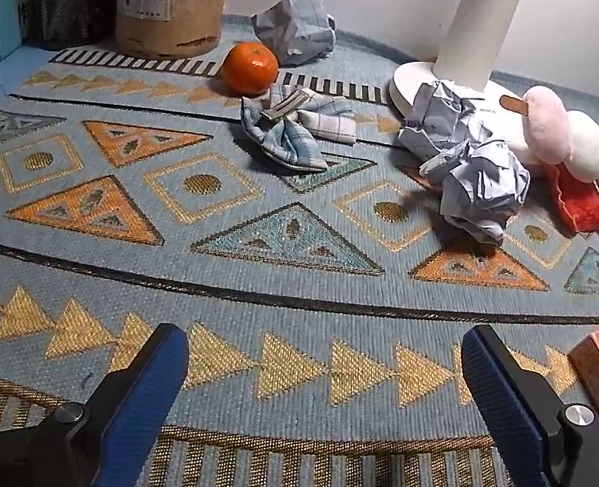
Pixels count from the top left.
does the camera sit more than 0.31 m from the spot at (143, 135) no
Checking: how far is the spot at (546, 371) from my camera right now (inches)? Around 6.4 in.
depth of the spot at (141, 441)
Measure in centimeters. Somewhere near 8.1 cm.
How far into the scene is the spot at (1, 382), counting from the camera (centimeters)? 11.7 cm, roughly.
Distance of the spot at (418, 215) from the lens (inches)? 8.7 in from the camera.
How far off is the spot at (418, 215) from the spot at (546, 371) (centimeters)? The distance is about 10.8 cm.
